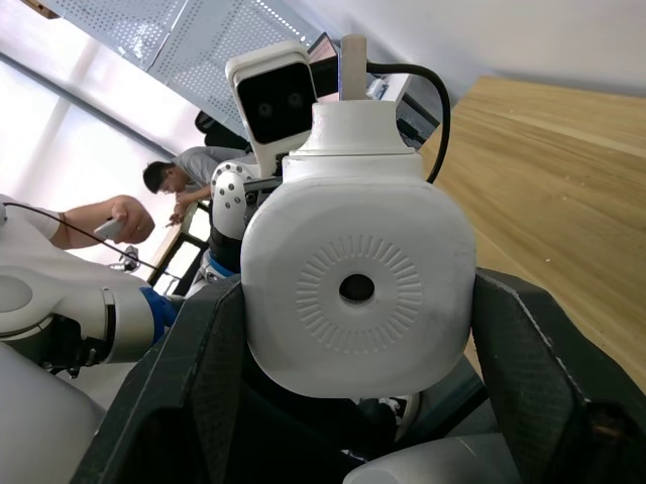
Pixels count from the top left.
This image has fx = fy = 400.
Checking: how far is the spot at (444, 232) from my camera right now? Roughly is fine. 9 centimetres
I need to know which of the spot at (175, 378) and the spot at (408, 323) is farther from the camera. The spot at (408, 323)
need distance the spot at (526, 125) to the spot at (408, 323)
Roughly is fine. 52 centimetres
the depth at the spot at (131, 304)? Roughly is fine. 34 centimetres
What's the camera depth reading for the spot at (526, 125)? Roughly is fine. 52 centimetres
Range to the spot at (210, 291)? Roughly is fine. 9 centimetres
